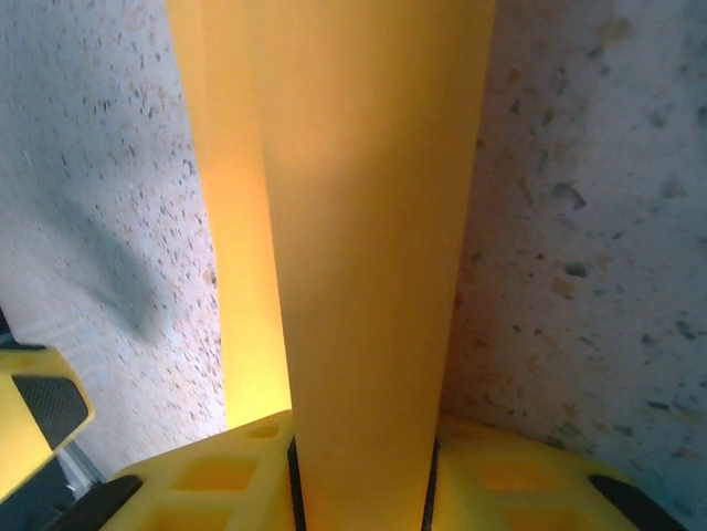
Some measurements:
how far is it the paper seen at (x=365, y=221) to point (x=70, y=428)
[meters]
Around 0.145 m.
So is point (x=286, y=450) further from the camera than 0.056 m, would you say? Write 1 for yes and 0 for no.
1
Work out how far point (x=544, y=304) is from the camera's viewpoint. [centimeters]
It's roughly 6.6 cm from the lens.
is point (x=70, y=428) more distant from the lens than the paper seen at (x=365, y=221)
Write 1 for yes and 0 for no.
1
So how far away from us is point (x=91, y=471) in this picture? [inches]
It's 18.1 in away.
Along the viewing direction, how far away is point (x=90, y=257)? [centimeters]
The camera is 20.9 cm from point (x=90, y=257).
